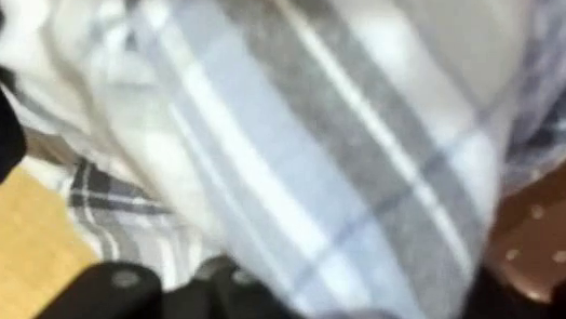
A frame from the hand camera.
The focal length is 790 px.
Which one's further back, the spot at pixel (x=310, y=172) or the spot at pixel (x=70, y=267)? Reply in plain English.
The spot at pixel (x=70, y=267), it's more distant.

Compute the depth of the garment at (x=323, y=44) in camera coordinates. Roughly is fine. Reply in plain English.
The camera is 11 centimeters from the garment at (x=323, y=44).

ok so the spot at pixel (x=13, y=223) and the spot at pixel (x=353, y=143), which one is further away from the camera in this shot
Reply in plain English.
I think the spot at pixel (x=13, y=223).

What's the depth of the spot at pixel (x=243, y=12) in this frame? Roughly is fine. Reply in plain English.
11 centimeters or so.

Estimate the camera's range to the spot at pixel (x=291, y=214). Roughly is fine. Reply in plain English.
That's 11 centimeters.

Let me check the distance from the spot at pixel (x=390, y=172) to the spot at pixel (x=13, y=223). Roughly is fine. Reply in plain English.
Roughly 21 centimeters.

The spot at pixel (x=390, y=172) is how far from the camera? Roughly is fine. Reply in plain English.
Close to 11 centimeters.

